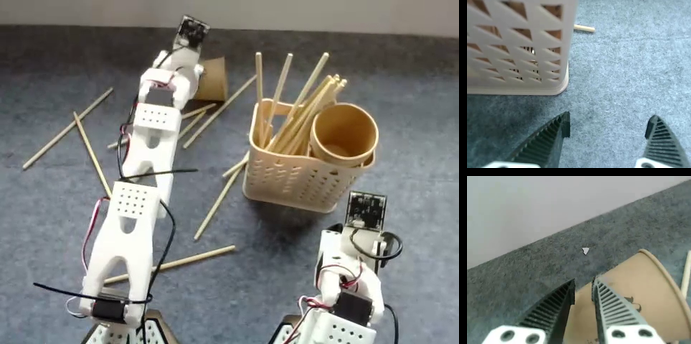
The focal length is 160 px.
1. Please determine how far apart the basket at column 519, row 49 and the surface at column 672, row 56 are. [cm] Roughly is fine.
~20 centimeters
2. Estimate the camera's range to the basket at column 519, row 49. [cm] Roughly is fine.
~10 centimeters
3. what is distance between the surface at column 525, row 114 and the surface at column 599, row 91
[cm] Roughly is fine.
~8 centimeters
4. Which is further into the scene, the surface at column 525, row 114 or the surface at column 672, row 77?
The surface at column 672, row 77
